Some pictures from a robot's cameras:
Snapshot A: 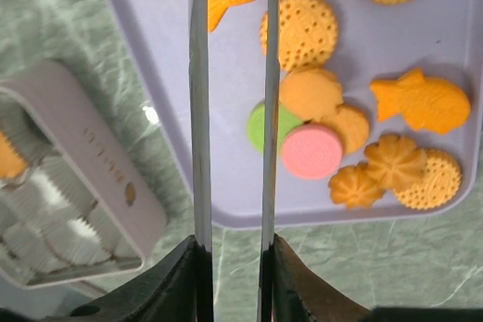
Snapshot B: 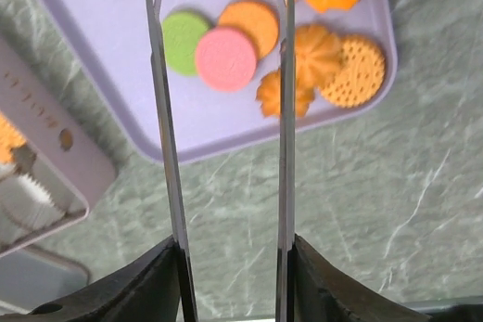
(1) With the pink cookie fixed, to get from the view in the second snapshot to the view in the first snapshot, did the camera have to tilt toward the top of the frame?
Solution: Yes
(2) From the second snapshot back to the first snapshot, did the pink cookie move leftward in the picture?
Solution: No
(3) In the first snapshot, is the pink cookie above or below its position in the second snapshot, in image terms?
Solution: Below
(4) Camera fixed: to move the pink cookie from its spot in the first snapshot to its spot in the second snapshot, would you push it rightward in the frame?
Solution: No
